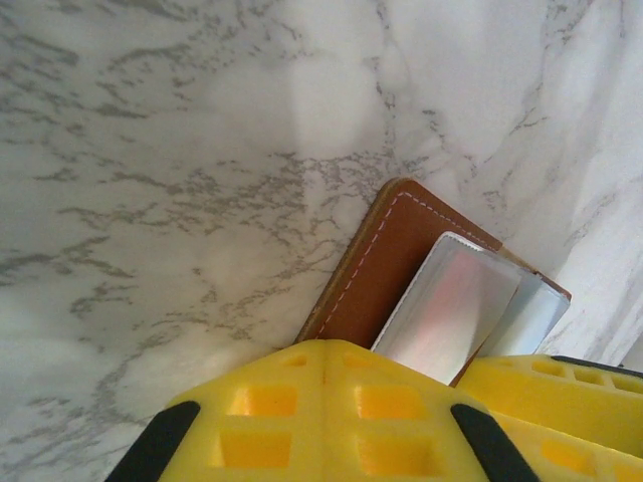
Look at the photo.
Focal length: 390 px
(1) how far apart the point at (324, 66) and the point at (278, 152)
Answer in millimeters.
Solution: 15 mm
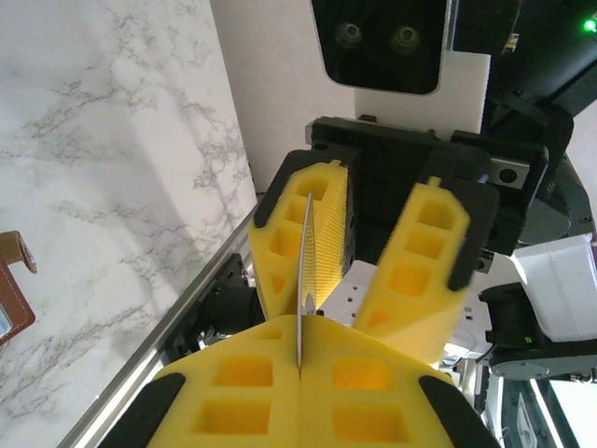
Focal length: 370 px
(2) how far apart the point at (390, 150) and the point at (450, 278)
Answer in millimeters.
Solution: 59 mm
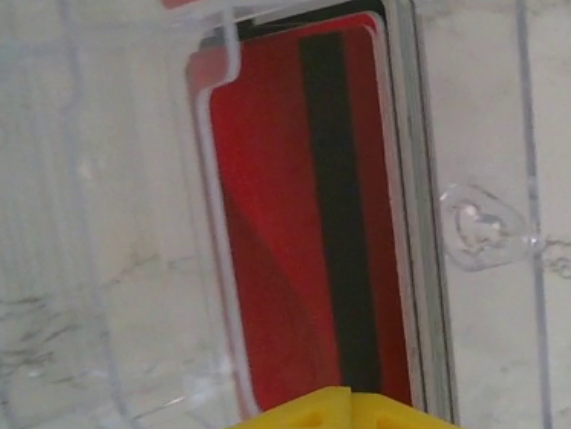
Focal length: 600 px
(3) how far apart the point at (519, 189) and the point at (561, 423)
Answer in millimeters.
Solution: 111 mm
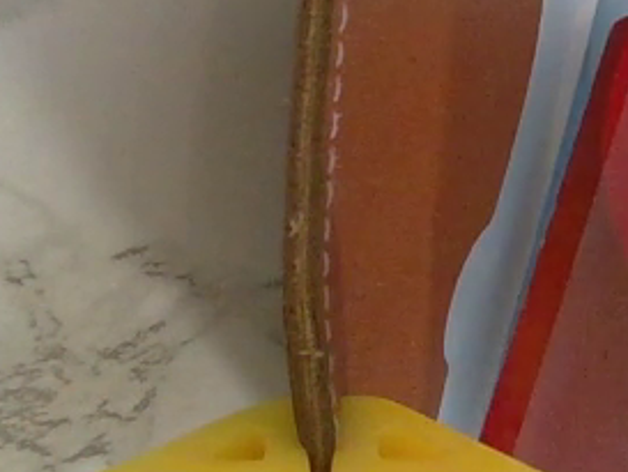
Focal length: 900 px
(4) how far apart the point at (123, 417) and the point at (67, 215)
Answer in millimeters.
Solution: 26 mm
